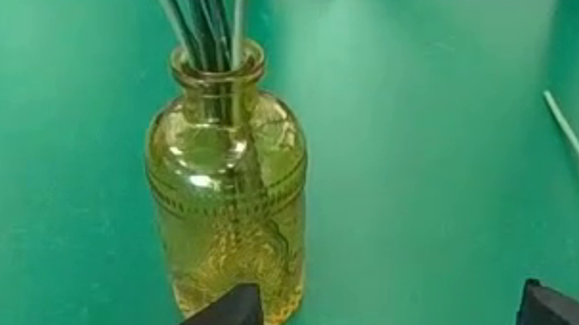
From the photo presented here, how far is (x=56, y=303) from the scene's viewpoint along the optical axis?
29.7 centimetres

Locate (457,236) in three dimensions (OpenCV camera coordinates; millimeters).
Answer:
(92, 40, 330)

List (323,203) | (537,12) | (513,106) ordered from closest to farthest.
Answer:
(323,203) < (513,106) < (537,12)

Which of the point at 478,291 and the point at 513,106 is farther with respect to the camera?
the point at 513,106

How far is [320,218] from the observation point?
34.1 cm

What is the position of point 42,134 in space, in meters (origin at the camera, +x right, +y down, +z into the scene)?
(-0.153, -0.017, 0.402)

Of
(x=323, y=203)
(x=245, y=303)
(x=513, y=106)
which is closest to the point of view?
(x=245, y=303)

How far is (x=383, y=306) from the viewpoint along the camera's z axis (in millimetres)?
292

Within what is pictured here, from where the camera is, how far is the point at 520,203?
349mm

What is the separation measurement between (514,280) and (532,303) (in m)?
0.224

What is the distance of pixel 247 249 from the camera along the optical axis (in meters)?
0.249

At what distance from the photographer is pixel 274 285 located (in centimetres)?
26.8

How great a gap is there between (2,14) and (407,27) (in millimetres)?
333

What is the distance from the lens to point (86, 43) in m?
0.495

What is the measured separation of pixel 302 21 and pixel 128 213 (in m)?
0.254

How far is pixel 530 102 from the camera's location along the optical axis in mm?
432

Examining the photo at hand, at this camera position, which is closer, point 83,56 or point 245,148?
point 245,148

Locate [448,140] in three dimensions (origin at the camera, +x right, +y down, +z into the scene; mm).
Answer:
(104, -14, 398)

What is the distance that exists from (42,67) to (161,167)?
274mm

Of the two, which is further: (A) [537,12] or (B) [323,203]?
(A) [537,12]

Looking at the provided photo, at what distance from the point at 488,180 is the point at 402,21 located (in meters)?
0.209

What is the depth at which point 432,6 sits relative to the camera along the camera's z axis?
55.1 cm
